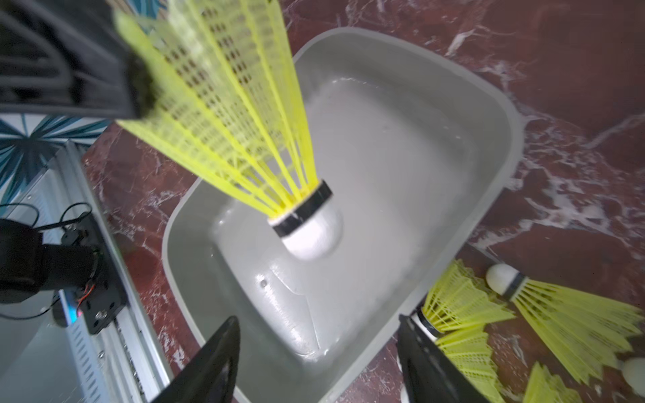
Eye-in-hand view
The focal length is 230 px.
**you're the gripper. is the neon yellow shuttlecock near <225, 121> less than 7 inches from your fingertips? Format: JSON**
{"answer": true}

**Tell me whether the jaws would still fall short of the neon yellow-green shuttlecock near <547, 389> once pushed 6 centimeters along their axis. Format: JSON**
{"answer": false}

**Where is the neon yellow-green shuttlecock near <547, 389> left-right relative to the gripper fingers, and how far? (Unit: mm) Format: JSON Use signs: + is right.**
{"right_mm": 170}

